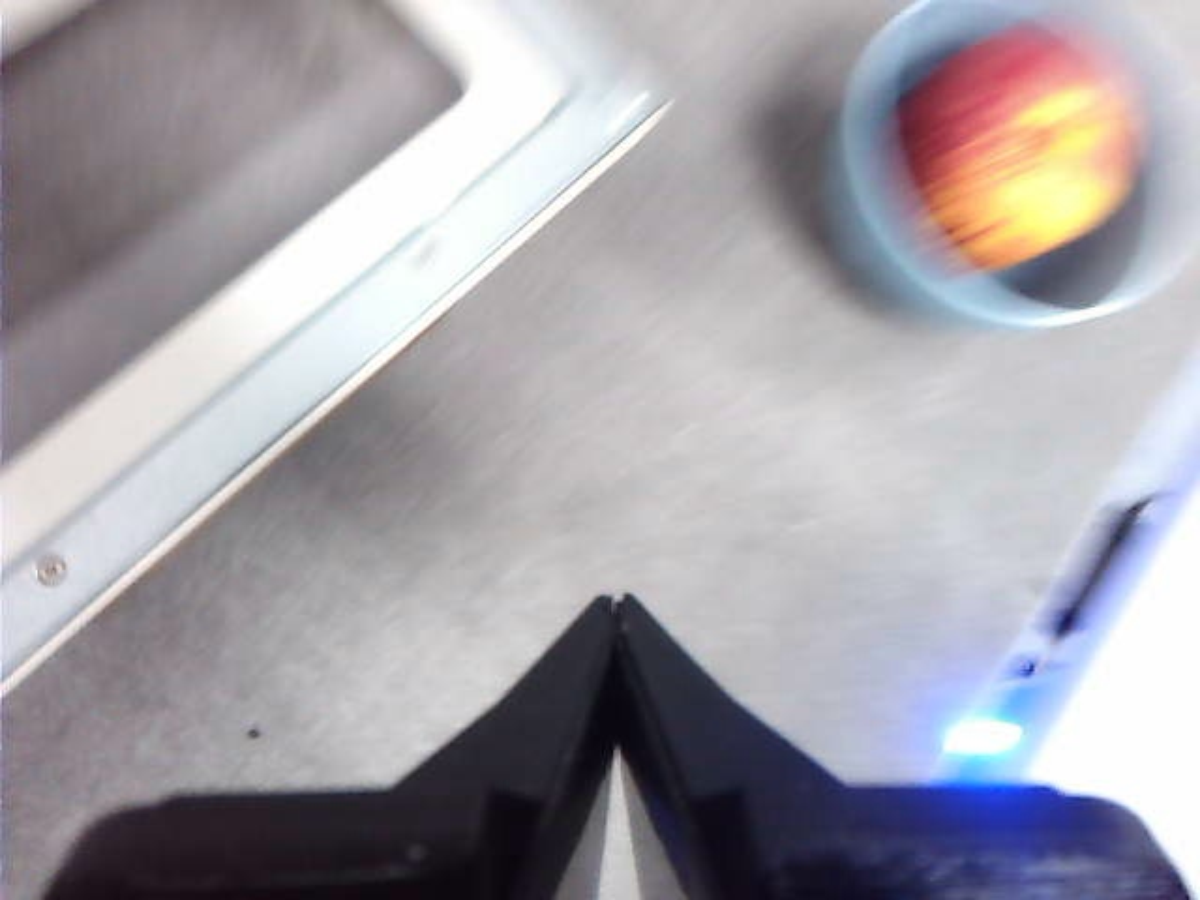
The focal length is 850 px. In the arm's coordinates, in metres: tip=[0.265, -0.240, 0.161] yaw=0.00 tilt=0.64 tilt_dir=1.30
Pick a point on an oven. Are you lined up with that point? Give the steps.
Oven: pixel (340, 359)
Where the gripper would land, going straight down: (523, 666)
Offset right in the picture: about -0.056 m
Offset up in the picture: about 0.082 m
Picture right, in the arm's axes = (cos(yaw), sin(yaw)) = (cos(0.00), sin(0.00)) = (1.000, 0.000)
Picture up, in the arm's axes = (-sin(yaw), cos(yaw)) = (0.000, 1.000)
Move = offset right * picture right + offset up * picture up = -0.056 * (1.000, 0.000) + 0.082 * (0.000, 1.000) = (-0.056, 0.082) m
Goal = tip + move = (0.265, -0.240) + (-0.056, 0.082) = (0.209, -0.158) m
Distance to move = sqrt((-0.056)^2 + 0.082^2) = 0.099 m
Lined up (within 0.02 m)? 0.099 >= 0.02, so no
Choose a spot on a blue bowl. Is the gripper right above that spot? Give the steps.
Blue bowl: pixel (882, 225)
Where the gripper would land, going straight down: (523, 666)
Offset right in the picture: about 0.112 m
Offset up in the picture: about 0.142 m
Picture right, in the arm's axes = (cos(yaw), sin(yaw)) = (cos(0.00), sin(0.00)) = (1.000, 0.000)
Picture up, in the arm's axes = (-sin(yaw), cos(yaw)) = (0.000, 1.000)
Move = offset right * picture right + offset up * picture up = 0.112 * (1.000, 0.000) + 0.142 * (0.000, 1.000) = (0.112, 0.142) m
Goal = tip + move = (0.265, -0.240) + (0.112, 0.142) = (0.377, -0.098) m
Distance to move = sqrt(0.112^2 + 0.142^2) = 0.181 m
Lined up (within 0.02 m)? 0.181 >= 0.02, so no
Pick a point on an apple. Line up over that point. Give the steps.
Apple: pixel (1017, 143)
Where the gripper would land, going straight down: (523, 666)
Offset right in the picture: about 0.142 m
Offset up in the picture: about 0.156 m
Picture right, in the arm's axes = (cos(yaw), sin(yaw)) = (cos(0.00), sin(0.00)) = (1.000, 0.000)
Picture up, in the arm's axes = (-sin(yaw), cos(yaw)) = (0.000, 1.000)
Move = offset right * picture right + offset up * picture up = 0.142 * (1.000, 0.000) + 0.156 * (0.000, 1.000) = (0.142, 0.156) m
Goal = tip + move = (0.265, -0.240) + (0.142, 0.156) = (0.407, -0.084) m
Distance to move = sqrt(0.142^2 + 0.156^2) = 0.211 m
Lined up to begin with (within 0.02 m)? 0.211 >= 0.02, so no
